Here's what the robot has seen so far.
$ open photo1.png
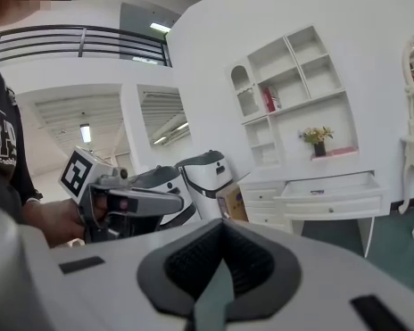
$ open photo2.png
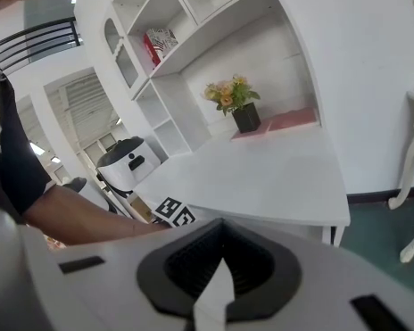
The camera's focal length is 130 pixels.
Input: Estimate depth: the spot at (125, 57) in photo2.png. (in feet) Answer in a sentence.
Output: The z-distance from the camera to the spot at (125, 57) in photo2.png is 2.2ft.
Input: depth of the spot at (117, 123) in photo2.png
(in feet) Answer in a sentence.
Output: From the lens, the spot at (117, 123) in photo2.png is about 17.6ft away.
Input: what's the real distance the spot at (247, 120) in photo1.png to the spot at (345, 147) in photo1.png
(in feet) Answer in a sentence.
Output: The estimated distance from the spot at (345, 147) in photo1.png to the spot at (247, 120) in photo1.png is 3.3ft.
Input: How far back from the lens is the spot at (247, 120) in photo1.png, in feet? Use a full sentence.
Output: The camera's distance to the spot at (247, 120) in photo1.png comes out to 4.1ft.
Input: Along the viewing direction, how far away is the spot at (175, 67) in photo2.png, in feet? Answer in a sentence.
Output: The picture puts the spot at (175, 67) in photo2.png at a depth of 2.2ft.
